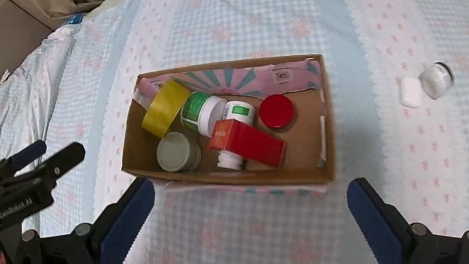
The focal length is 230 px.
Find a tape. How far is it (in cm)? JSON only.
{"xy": [165, 108], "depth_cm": 33.1}
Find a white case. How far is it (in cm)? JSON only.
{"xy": [411, 91], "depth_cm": 31.8}
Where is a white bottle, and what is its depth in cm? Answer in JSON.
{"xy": [239, 111], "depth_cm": 35.6}
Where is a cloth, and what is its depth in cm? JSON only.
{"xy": [286, 251], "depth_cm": 30.6}
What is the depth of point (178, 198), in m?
0.381
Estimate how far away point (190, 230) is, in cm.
35.5
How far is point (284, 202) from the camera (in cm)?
33.4
